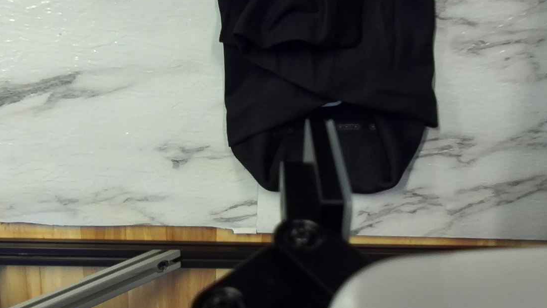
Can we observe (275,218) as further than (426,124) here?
Yes

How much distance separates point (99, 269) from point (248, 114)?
0.220 meters

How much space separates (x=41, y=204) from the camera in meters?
0.508

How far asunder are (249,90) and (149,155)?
0.116 metres

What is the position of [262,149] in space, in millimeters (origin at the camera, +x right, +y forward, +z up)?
(-10, 467, 4)

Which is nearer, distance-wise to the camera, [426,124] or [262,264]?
[262,264]

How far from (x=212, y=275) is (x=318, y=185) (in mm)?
450

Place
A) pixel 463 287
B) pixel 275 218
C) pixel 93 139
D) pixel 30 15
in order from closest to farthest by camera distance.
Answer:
pixel 463 287, pixel 30 15, pixel 93 139, pixel 275 218

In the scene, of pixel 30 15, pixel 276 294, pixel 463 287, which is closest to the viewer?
pixel 463 287

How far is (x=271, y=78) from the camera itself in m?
0.460

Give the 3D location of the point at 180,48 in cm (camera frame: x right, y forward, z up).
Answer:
(-8.4, 47.1, 9.5)

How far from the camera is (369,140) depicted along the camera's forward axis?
0.504 meters

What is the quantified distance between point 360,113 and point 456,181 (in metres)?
0.122

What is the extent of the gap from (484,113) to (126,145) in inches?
13.38

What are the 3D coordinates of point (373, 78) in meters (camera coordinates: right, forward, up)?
(0.085, 0.452, 0.065)

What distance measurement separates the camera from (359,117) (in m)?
0.496

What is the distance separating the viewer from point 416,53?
1.526ft

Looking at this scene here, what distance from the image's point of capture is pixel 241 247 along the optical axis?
0.534 meters

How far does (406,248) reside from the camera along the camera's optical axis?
1.786 ft

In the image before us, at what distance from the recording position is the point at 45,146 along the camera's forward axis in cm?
49.1

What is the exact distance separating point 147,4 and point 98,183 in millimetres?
176

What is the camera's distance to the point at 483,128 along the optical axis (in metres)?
0.511

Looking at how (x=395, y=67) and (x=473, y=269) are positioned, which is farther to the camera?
(x=395, y=67)
